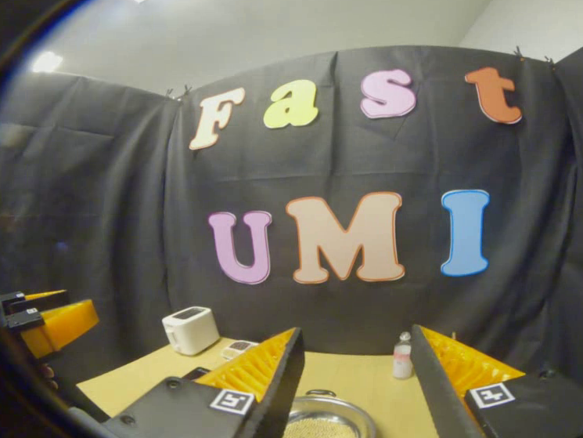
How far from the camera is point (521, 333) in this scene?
54.0cm

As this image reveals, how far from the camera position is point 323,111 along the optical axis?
33.97 inches

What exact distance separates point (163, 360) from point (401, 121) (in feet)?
4.422

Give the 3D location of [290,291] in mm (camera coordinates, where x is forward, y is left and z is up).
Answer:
(867, 11, -290)

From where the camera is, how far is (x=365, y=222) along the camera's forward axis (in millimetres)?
783

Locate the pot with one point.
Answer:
(328, 436)

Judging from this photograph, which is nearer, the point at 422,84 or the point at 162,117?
the point at 422,84

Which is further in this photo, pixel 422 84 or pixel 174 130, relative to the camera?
pixel 174 130

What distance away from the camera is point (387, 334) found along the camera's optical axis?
73.6 cm

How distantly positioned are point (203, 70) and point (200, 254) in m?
1.248

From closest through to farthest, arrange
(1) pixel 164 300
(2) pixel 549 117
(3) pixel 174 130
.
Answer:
(2) pixel 549 117 → (1) pixel 164 300 → (3) pixel 174 130

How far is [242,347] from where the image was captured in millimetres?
819

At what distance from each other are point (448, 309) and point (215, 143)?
3.809 feet

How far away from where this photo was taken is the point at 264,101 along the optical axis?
0.954m

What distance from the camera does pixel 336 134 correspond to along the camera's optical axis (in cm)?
84.1

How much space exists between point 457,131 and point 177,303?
1.374 meters

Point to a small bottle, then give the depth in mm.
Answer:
[402,357], 560 mm

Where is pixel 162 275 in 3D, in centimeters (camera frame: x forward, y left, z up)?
(100.2, 59.6, -27.0)

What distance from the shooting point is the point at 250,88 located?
991mm
